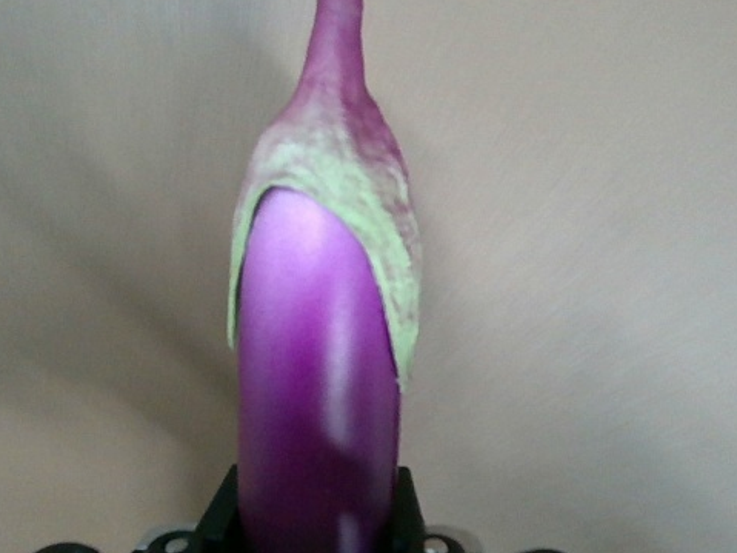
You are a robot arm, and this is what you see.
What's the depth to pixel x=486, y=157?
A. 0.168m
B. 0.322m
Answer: A.
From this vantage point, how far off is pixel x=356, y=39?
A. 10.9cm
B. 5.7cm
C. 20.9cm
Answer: A.
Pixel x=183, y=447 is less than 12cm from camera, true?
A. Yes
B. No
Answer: B.
